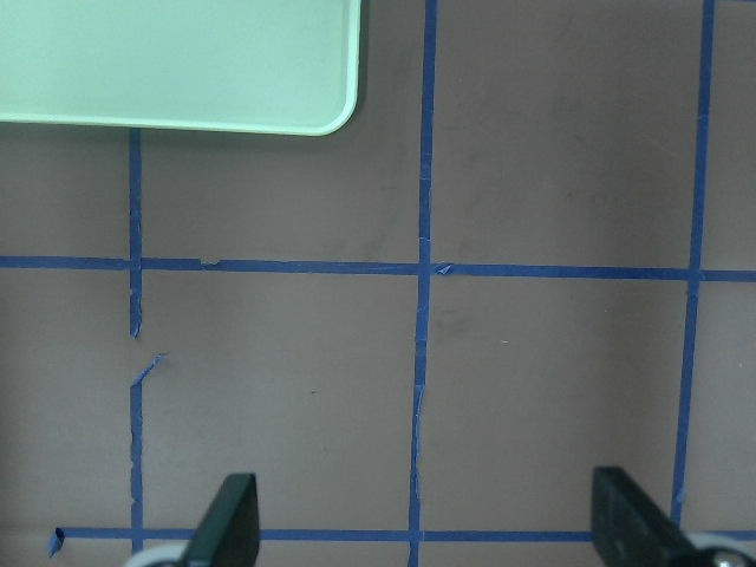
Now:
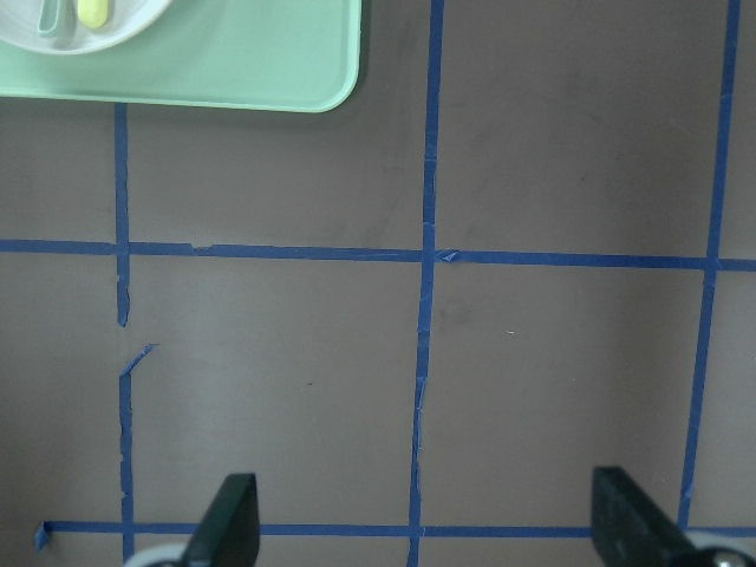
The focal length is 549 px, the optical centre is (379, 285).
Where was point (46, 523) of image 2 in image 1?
[59, 530]
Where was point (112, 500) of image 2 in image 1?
[123, 506]
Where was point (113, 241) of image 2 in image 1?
[127, 257]
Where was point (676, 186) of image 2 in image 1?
[658, 201]
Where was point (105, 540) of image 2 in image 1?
[115, 546]
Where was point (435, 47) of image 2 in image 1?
[428, 75]
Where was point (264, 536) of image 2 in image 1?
[264, 541]
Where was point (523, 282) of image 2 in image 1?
[515, 294]
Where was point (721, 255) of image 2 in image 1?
[703, 267]
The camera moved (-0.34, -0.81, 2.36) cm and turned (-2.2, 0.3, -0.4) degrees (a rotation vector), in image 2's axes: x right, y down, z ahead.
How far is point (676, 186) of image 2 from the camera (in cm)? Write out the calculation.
Match in image 1: (658, 201)
Lens distortion: small
Without the rotation = (658, 201) rotated by (2.2, -0.3, 0.4) degrees = (657, 181)
Shift in x = 657 - 676 = -19 px
Pixels from centre = 657 - 379 = 278 px
Depth = (focal length * move right - pixels from centre * move ahead) / shift = (549 * (-0.34) - 278 * 2.36) / (-19) = (-186.66 - 656.08) / (-19) = -842.74 / (-19) = 44.4 cm
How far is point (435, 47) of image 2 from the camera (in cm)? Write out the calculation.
Match in image 1: (428, 75)
Lens distortion: small
Without the rotation = (428, 75) rotated by (2.2, -0.3, 0.4) degrees = (427, 51)
Shift in x = 427 - 435 = -8 px, too small to triangulate
Estimated depth: about 42.3 cm
